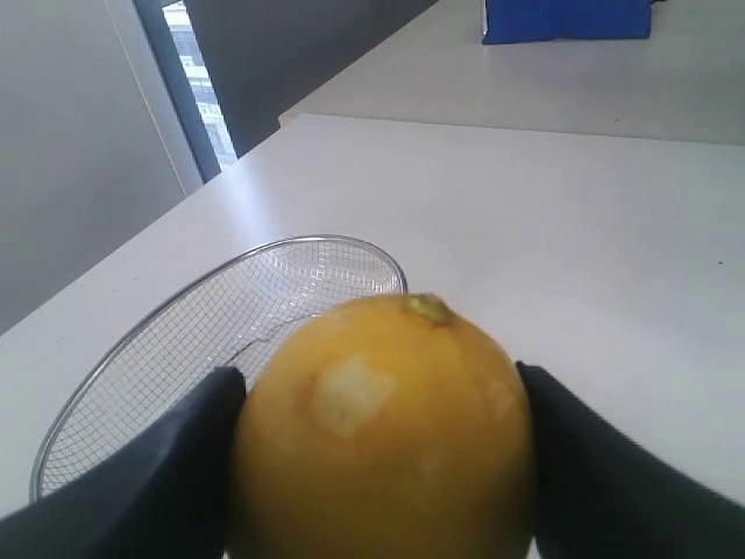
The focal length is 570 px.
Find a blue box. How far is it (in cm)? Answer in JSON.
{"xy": [565, 18], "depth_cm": 95.5}
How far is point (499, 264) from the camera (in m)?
0.54
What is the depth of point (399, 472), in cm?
8.2
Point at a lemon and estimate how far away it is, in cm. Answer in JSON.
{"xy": [384, 431], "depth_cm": 8.4}
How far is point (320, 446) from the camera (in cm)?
8.5
